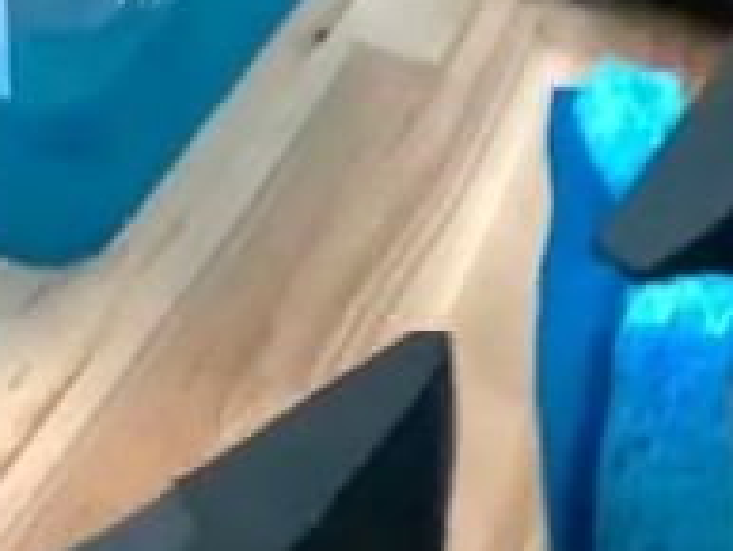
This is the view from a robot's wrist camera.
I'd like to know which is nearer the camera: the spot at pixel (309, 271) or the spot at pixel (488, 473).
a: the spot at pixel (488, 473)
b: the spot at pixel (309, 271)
a
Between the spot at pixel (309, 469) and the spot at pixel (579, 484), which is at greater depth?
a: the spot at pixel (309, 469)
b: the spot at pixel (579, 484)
b
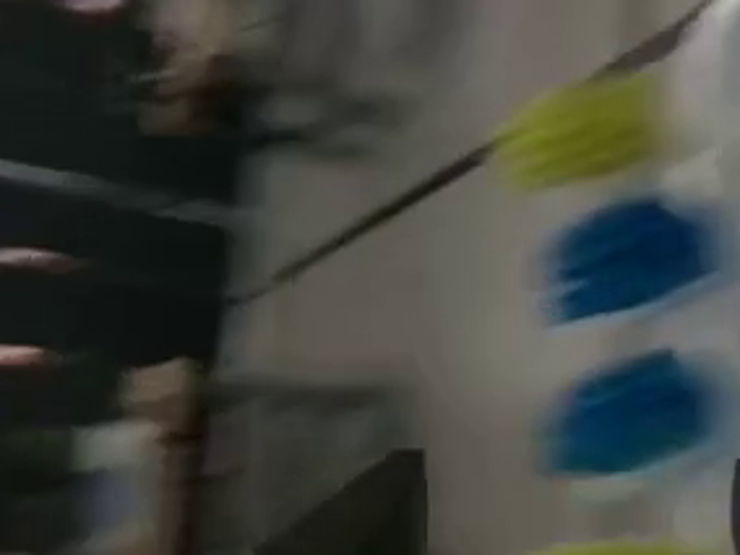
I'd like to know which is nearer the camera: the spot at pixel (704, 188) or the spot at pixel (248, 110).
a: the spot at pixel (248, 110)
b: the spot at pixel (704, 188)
b
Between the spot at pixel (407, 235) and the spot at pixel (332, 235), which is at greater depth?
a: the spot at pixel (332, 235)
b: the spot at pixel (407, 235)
a
